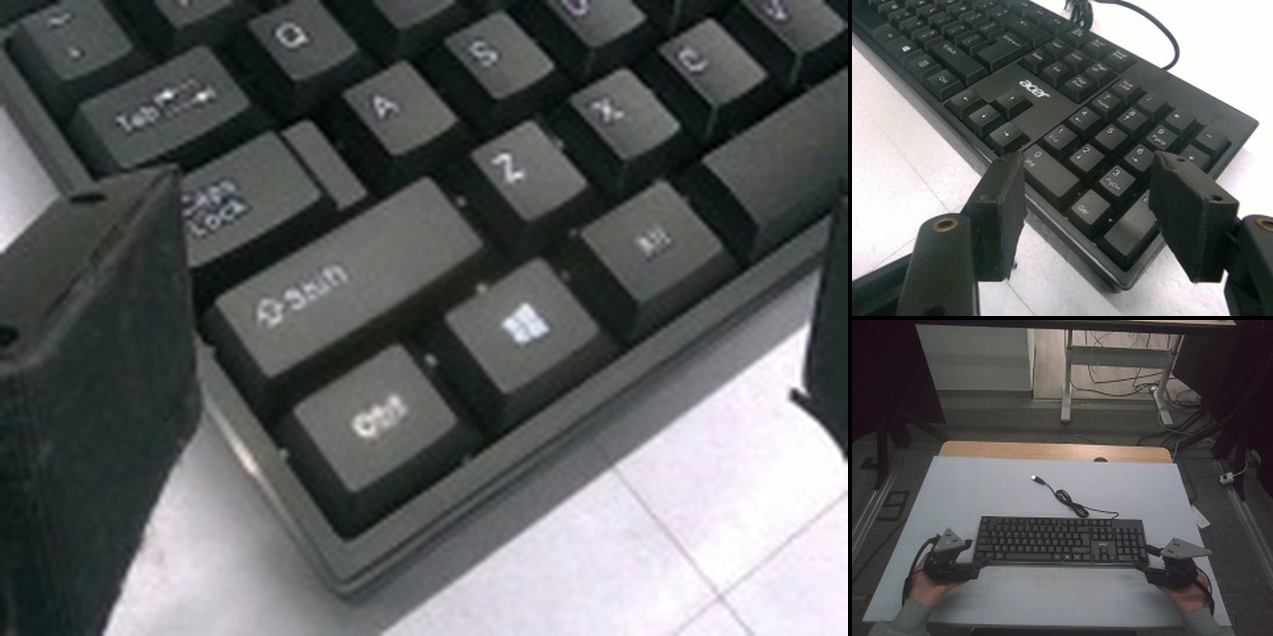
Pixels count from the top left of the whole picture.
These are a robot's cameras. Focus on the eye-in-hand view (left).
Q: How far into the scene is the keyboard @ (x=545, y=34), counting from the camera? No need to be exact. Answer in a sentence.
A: I'd estimate 16 cm.
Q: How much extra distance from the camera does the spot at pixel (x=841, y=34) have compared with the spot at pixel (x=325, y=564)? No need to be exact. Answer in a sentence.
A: The gap is 4 cm.
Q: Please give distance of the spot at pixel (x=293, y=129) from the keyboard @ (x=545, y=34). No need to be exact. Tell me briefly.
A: Close to 4 cm.
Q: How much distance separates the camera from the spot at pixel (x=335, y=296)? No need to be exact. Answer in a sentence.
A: I'd say 14 cm.
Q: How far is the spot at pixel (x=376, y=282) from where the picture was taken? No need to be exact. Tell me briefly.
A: 14 cm.
